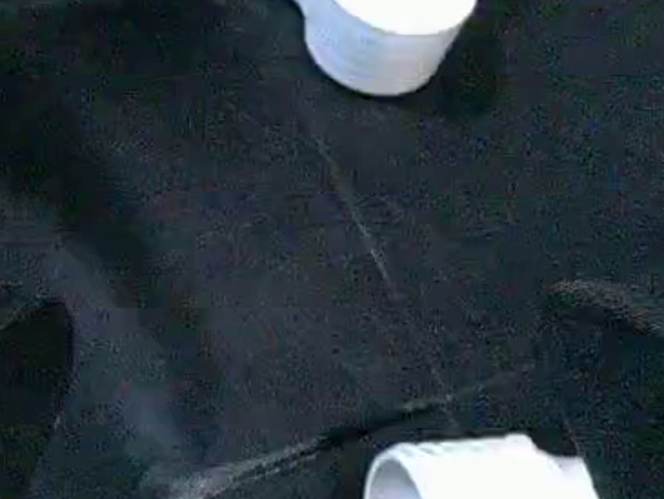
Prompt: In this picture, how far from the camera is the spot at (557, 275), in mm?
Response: About 243 mm from the camera.

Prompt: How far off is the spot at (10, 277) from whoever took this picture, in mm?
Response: Roughly 195 mm.

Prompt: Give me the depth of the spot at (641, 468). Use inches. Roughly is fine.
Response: 3 in from the camera.

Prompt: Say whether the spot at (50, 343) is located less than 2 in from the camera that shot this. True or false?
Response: False

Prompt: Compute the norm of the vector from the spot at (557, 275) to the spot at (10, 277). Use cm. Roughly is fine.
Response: Around 17 cm, point to point.

